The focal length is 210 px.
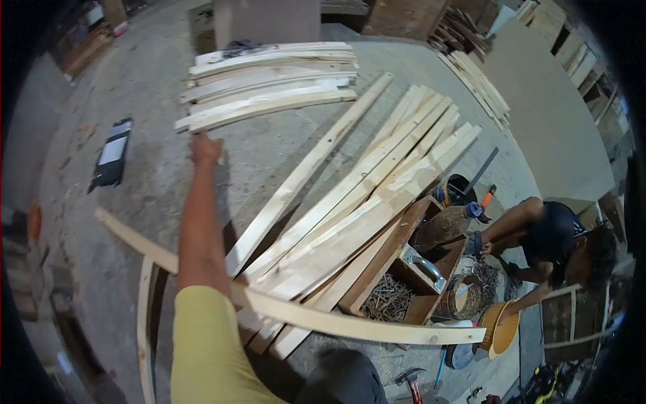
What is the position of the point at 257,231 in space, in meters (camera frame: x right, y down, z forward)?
(-0.135, 0.054, 0.418)

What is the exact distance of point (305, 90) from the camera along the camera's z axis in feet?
2.047

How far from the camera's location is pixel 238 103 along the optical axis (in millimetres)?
558

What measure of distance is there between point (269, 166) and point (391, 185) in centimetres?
32.6

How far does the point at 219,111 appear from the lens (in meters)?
0.541

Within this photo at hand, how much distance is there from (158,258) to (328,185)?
0.459 meters

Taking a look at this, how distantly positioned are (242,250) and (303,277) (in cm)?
13.5

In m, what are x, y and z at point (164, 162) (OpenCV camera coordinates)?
(-0.470, -0.127, 0.483)

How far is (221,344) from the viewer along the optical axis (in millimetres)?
164

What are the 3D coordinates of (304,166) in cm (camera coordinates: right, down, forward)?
(-4.3, -9.1, 49.2)

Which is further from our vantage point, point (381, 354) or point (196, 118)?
point (196, 118)

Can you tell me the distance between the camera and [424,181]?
1.746ft

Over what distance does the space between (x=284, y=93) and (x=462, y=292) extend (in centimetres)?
80.1

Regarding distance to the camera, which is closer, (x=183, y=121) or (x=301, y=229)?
(x=301, y=229)

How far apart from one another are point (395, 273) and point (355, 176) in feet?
0.885

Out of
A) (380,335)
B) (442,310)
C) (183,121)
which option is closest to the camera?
(380,335)

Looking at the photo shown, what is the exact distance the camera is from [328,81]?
0.649 metres

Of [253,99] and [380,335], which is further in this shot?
[253,99]

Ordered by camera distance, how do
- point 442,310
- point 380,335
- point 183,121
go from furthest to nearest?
point 183,121 > point 442,310 > point 380,335

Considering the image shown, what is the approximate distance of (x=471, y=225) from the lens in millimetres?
607

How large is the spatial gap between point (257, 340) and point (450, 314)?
461 mm

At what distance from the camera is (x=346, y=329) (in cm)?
34.7

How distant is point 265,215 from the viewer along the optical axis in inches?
17.13
